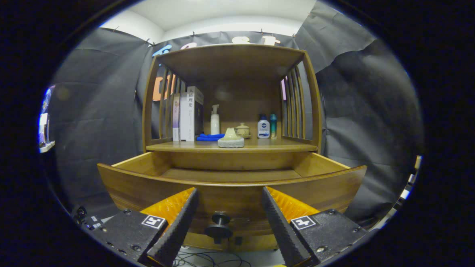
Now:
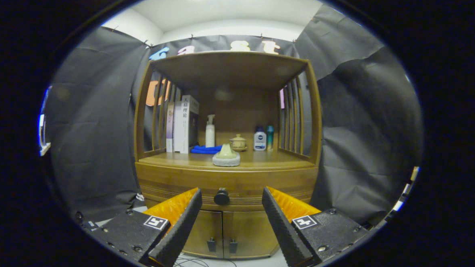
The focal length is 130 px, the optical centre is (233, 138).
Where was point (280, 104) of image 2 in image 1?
[282, 94]
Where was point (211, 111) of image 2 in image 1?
[215, 101]
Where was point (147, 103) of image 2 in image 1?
[153, 99]
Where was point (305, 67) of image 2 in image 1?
[302, 57]
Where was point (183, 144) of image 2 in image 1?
[189, 133]
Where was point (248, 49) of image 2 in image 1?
[249, 43]
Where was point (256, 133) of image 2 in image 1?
[259, 121]
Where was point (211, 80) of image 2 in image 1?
[215, 72]
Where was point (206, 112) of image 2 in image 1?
[210, 103]
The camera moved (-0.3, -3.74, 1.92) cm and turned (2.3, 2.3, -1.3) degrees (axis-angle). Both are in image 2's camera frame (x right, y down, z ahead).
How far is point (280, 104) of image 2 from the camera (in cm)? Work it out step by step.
In image 1: (282, 94)
Lens distortion: too large to triangulate
Depth ≈ 62.2 cm
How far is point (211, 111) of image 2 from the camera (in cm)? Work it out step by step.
In image 1: (215, 101)
Lens distortion: too large to triangulate
Depth ≈ 65.8 cm
